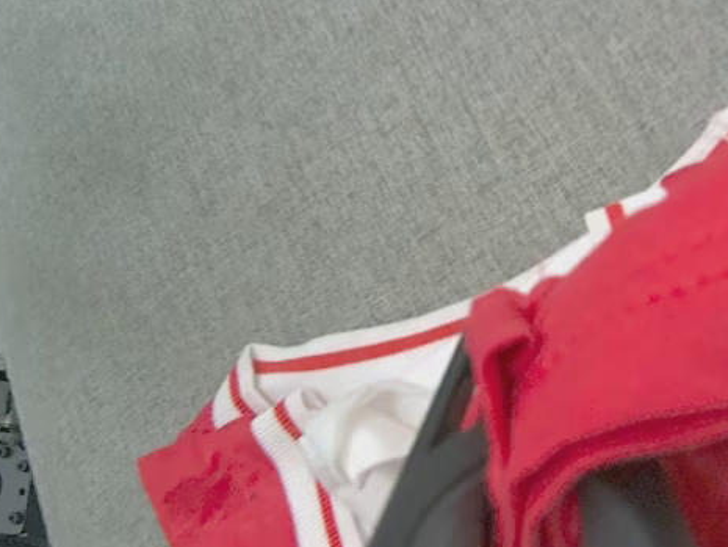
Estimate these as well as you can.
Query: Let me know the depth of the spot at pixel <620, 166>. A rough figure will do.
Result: 7 in
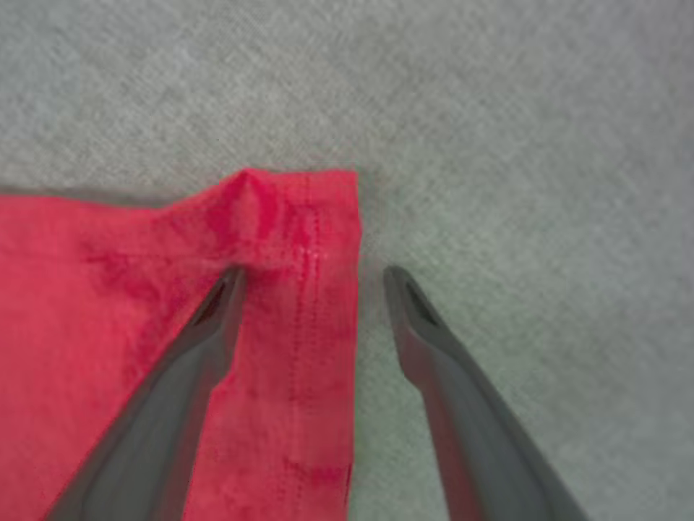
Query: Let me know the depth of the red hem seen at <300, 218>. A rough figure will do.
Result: 3 in
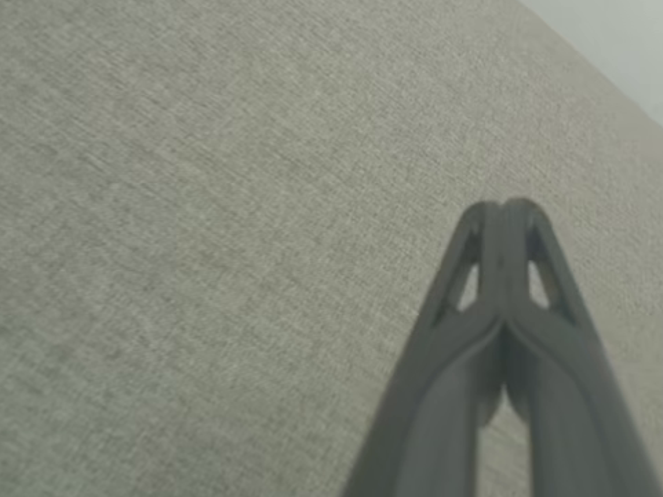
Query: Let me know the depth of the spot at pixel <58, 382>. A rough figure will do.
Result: 7 in
